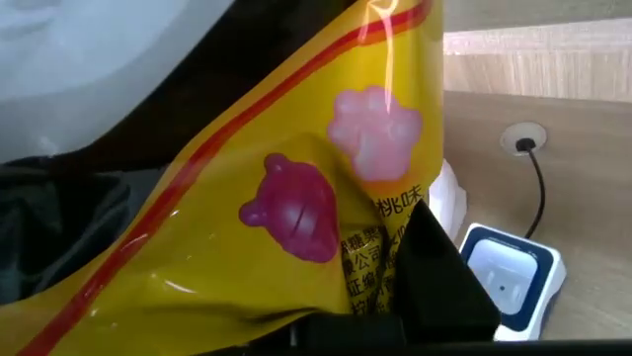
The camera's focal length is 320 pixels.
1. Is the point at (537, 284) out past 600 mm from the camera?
No.
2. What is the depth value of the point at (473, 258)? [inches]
The depth is 14.3 in.
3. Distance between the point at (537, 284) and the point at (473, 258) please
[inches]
Looks like 2.5 in.
